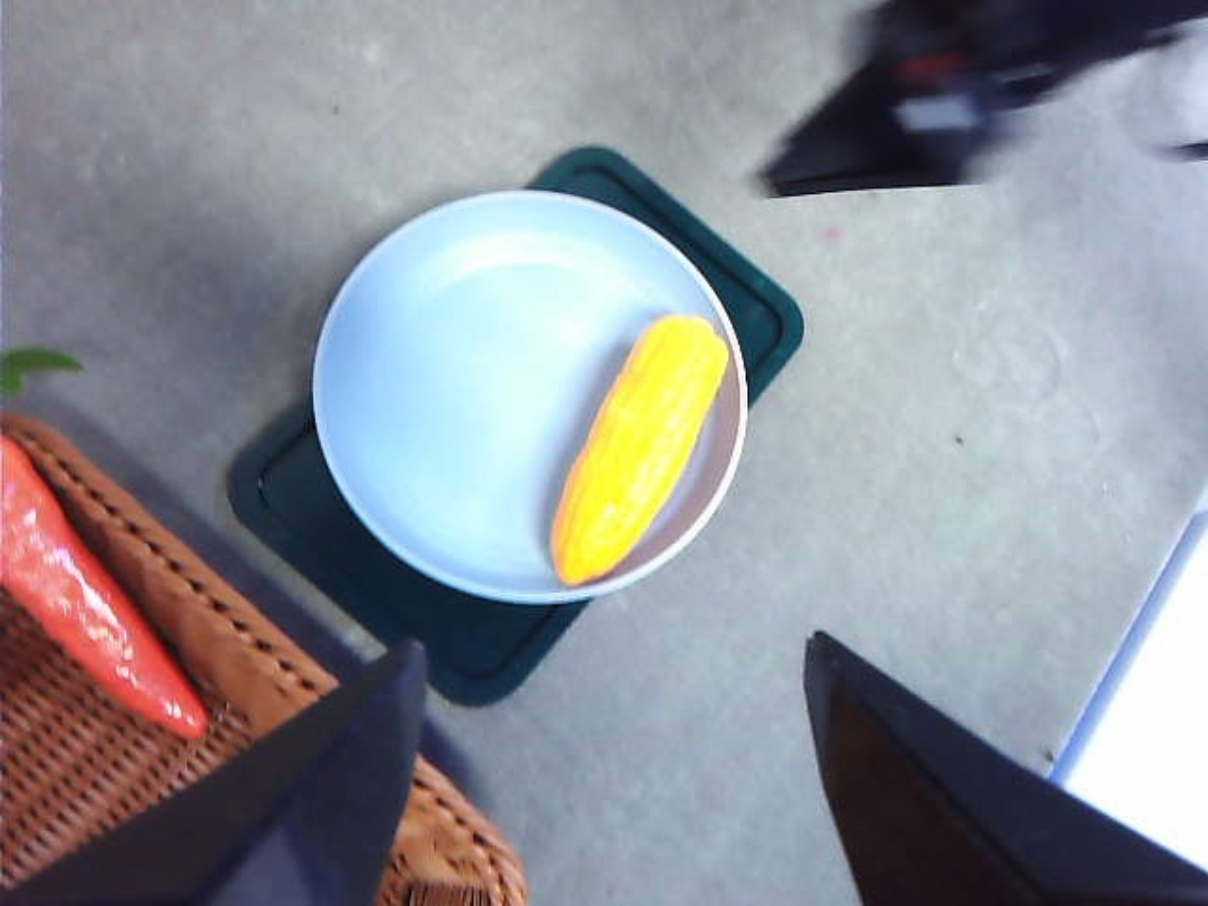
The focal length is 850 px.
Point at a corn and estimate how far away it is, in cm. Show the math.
Location: (642, 442)
Edge pixels: (573, 585), (698, 318)
Size in the image = sqrt((698 - 573)^2 + (585 - 318)^2) = 295 px
Physical size ≈ 14.2 cm
Distance = focal length * physical size / size in the image = 850 * 14.2 / 295 = 40.9 cm
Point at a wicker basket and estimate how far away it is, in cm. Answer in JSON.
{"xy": [112, 793], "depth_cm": 34.9}
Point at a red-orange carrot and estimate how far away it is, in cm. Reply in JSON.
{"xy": [85, 604], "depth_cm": 32.8}
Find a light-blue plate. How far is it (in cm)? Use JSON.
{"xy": [453, 378], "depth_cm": 42.8}
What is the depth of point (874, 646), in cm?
42.9
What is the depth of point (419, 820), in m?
0.326
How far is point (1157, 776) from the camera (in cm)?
43.4
